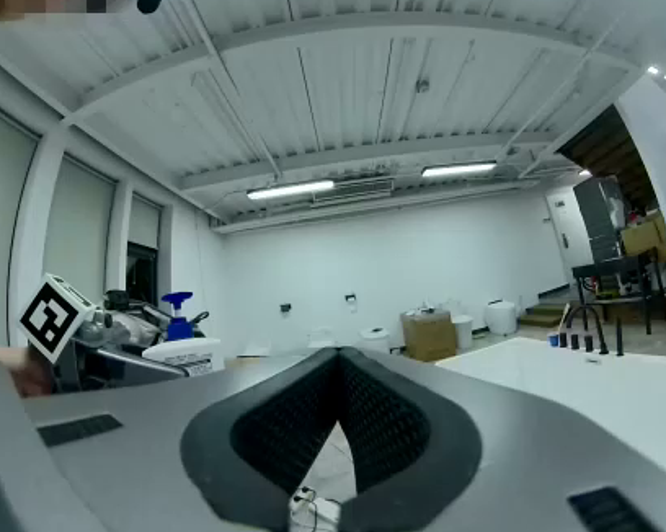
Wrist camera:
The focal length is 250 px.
So how far away from us is pixel <186, 142> in this picture in metres? Leave out the unit. -> 2.38
So how far away from us is pixel <239, 211> in this picture in metres? Leave out the unit. -> 4.55
So how far away from us is pixel <348, 17> in this picture in metres? Leave out the unit. -> 1.19
So how far away from us is pixel <229, 354> in this picture in metres? Leave out the unit. -> 4.30
So how far away from us is pixel <492, 294> in this picture in metres? Leave out the unit. -> 4.20
So how far away from us is pixel <454, 105> in this picture in metres? Leave out the unit. -> 2.27
Quick one: depth of pixel <211, 98> in metres? Leave out the unit. -> 1.84
